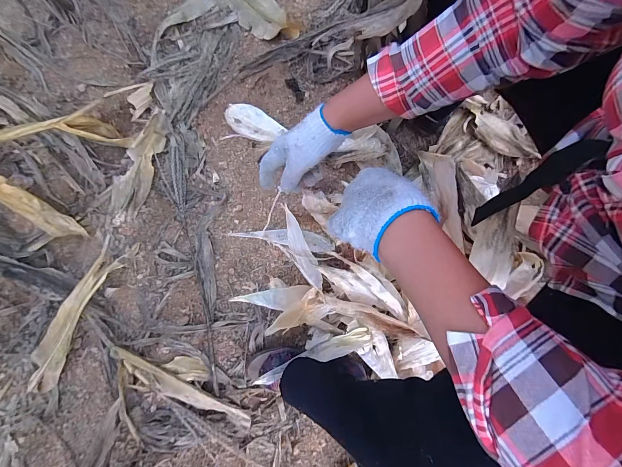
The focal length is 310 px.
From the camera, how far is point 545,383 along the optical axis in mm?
184

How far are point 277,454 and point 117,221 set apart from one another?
660mm

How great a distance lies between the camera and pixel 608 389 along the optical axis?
0.181m

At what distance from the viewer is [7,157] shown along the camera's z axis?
2.474ft

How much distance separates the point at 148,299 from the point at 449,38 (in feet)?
2.399

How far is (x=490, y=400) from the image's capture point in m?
0.195

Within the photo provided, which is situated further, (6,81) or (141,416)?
(6,81)

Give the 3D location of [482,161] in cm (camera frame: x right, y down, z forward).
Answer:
(42.4, -17.9, 76.4)

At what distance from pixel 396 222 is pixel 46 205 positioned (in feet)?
2.548

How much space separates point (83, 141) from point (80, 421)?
641mm

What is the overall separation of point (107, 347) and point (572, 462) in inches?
30.67

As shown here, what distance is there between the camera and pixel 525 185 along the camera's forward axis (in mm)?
369

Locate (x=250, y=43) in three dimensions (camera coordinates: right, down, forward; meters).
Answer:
(-0.164, -0.516, 0.840)

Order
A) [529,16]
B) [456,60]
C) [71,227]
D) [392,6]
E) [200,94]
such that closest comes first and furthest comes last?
[529,16] → [456,60] → [392,6] → [71,227] → [200,94]

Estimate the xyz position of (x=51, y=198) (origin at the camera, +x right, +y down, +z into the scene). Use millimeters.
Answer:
(-637, -85, 760)

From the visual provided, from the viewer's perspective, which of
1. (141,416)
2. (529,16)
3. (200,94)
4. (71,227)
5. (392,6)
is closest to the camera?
(529,16)

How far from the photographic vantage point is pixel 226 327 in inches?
25.82

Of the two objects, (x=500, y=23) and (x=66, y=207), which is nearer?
(x=500, y=23)

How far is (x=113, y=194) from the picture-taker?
31.38 inches

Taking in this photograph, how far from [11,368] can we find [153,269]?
39.7 cm

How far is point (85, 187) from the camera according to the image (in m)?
0.783

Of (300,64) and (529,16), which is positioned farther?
(300,64)

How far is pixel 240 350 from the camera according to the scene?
649mm
